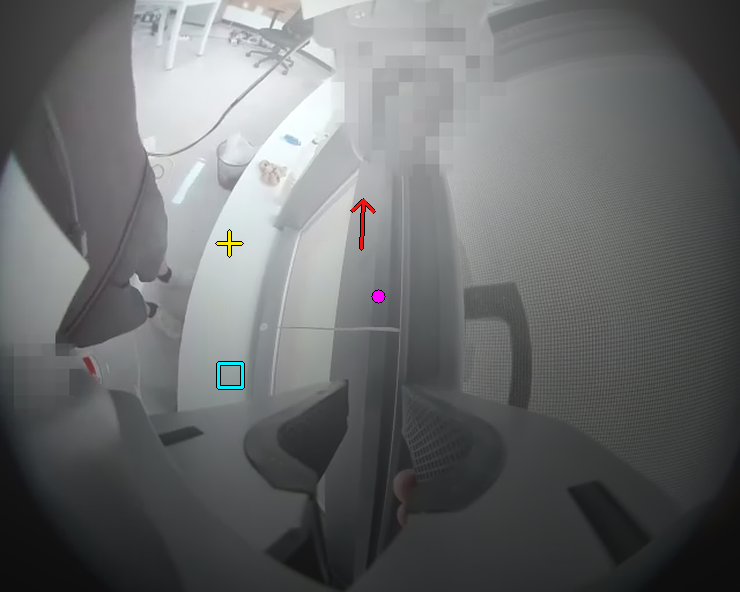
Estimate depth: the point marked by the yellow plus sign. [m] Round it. 0.58 m.
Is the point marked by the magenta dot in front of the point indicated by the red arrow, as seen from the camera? Yes.
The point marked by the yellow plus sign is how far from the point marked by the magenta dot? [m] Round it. 0.79 m.
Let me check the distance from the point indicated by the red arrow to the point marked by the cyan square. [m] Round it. 0.77 m.
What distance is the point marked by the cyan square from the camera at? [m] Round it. 0.53 m.
